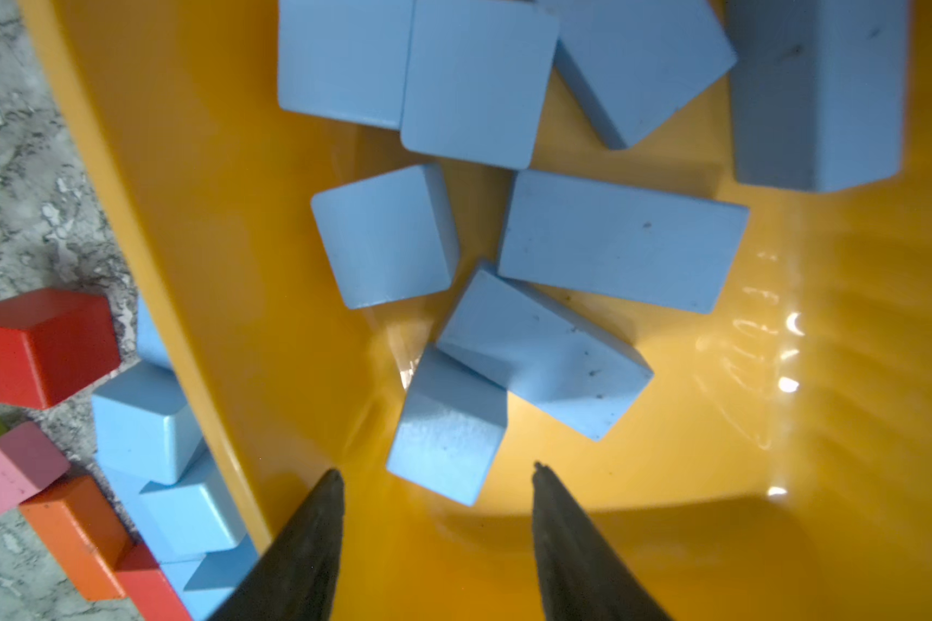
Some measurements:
Operator: In normalised coordinates running from -1 at the right edge to +1 at the left edge, is the yellow tray near (158,194)'s horizontal coordinate negative or positive?
A) negative
B) positive
Robot: B) positive
Operator: To move the yellow tray near (158,194) away from the middle of the image, do I slide it left or right?
A) left
B) right
Robot: A) left
